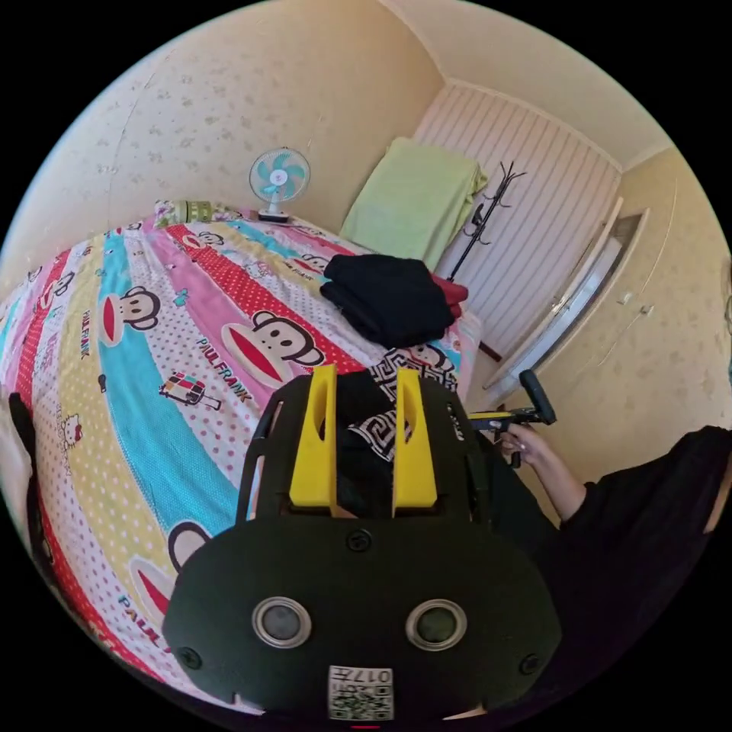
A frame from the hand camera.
**Question:** From the camera's point of view, is pixel [516, 213] or pixel [332, 303] farther away?
**Answer:** Pixel [516, 213] is further.

**Question:** What depth would a depth sensor at the camera report for pixel [203, 220]? I need it in centimetres.
**Answer:** That's 79.9 cm.

**Question:** What's the distance to pixel [283, 550] from the camera position? I need it in centimetres.
**Answer:** Roughly 4.2 cm from the viewpoint.

**Question:** Measured from the camera, is pixel [379, 203] farther than pixel [406, 483]? Yes or no?
**Answer:** Yes

